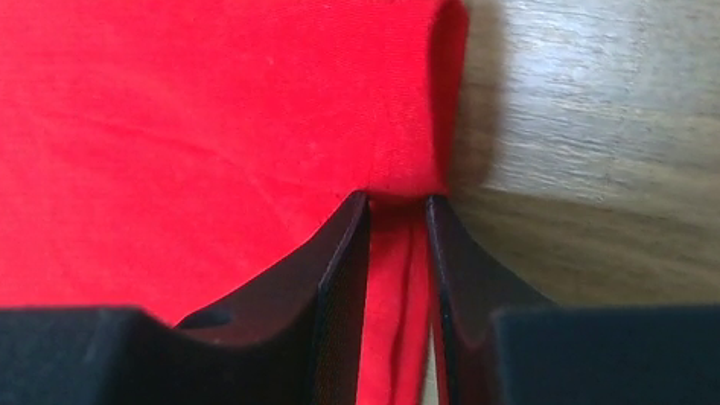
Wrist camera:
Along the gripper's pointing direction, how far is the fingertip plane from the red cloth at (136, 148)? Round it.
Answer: about 2 in
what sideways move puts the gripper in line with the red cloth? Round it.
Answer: 4 in to the left
